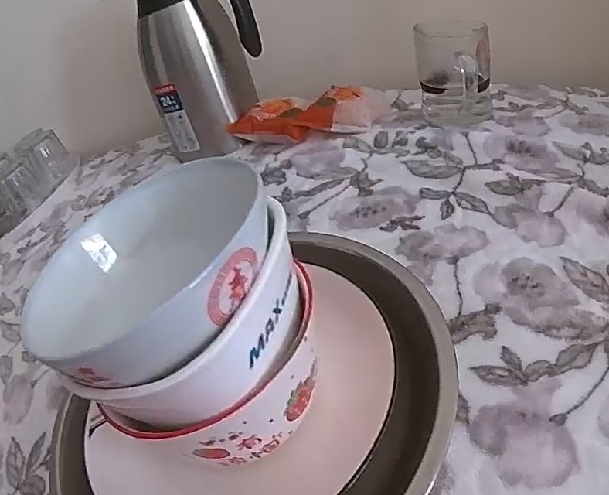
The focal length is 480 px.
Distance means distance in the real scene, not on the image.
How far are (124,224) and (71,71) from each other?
68.6 cm

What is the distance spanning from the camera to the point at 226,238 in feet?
0.682

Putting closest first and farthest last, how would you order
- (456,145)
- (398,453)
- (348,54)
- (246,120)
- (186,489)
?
(398,453)
(186,489)
(456,145)
(246,120)
(348,54)

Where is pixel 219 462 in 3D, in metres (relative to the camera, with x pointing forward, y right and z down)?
(0.204, -0.042, 0.097)

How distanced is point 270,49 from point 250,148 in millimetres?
183

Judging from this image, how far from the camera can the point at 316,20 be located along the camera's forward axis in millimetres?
624

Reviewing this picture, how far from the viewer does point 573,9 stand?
0.514m

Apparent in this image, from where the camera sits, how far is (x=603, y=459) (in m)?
0.196

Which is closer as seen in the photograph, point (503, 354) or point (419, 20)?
point (503, 354)

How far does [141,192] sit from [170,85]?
1.238 feet

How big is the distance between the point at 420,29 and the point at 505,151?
0.546 feet

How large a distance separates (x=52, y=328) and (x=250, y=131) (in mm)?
432

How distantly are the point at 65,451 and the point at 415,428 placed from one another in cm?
20.1

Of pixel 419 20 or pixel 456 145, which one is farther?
pixel 419 20

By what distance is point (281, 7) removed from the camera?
62.1cm

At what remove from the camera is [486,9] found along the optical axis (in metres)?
0.555

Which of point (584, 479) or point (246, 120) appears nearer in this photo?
point (584, 479)

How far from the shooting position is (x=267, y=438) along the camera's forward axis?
0.198 meters

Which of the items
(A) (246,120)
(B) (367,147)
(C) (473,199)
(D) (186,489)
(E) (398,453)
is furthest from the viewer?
(A) (246,120)

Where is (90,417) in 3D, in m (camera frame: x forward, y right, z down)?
(0.250, -0.131, 0.090)

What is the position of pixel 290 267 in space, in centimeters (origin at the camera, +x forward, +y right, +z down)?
(19.4, -0.6, 0.8)

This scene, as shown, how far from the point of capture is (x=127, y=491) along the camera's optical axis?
0.211 meters

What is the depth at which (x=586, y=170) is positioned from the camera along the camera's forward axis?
0.394 meters
